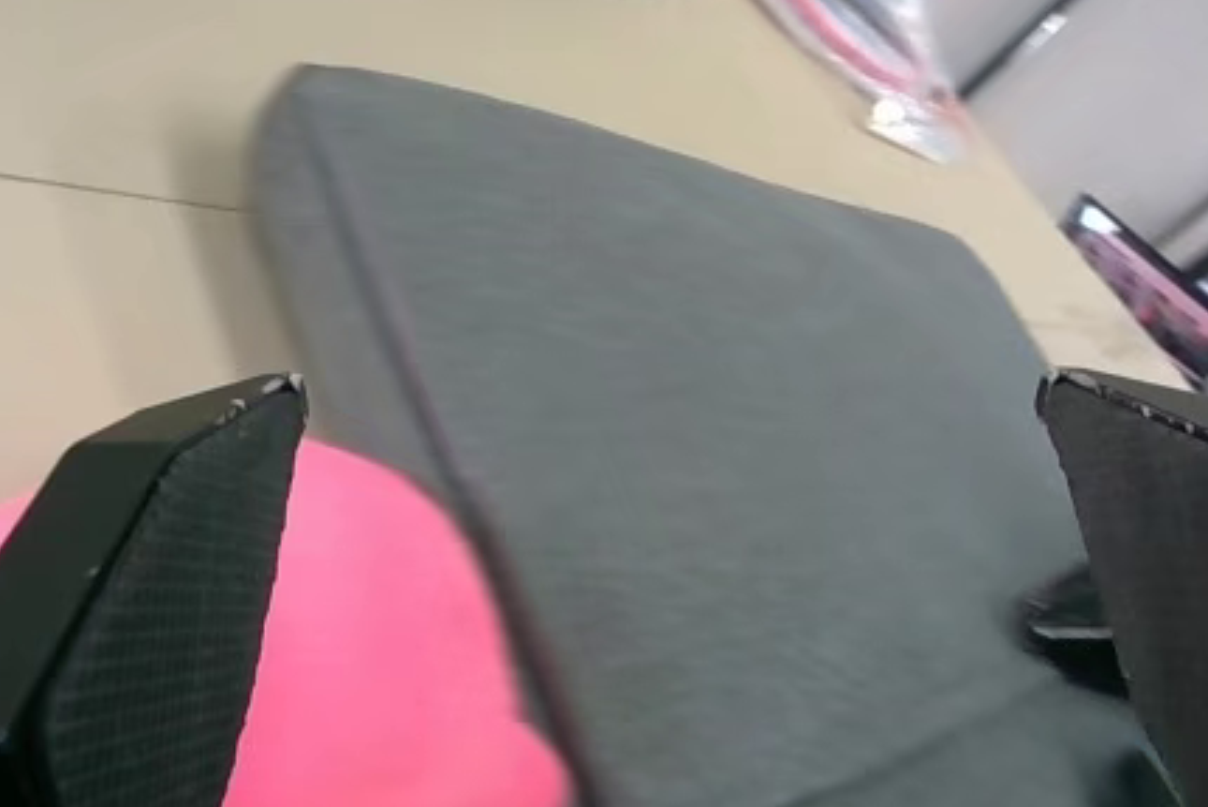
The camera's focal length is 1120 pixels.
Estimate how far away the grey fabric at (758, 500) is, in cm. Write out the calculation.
Actual size ≈ 19.0 cm
Endpoints: (499, 102), (917, 745)
Apparent size = √((917 - 499)² + (745 - 102)²) = 767 px
Distance = focal length × actual size / apparent size = 1120 × 19.0 / 767 = 27.7 cm
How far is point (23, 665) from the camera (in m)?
0.060
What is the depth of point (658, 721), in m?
0.196
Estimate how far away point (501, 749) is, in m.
0.171
